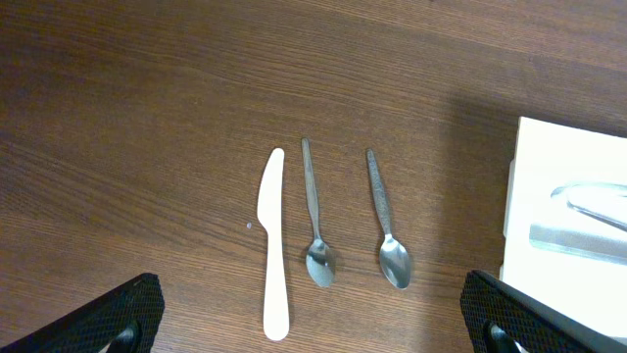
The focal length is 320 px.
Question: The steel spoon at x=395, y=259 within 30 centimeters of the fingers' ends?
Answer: Yes.

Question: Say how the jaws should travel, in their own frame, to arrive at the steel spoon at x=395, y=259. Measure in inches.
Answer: Right 3.0 inches, then down 5.0 inches, then forward 6.4 inches.

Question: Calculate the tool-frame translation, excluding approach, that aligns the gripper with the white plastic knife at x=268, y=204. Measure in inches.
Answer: Left 1.7 inches, then down 3.3 inches.

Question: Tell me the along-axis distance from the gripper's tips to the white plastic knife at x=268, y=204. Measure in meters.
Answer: 0.191 meters.

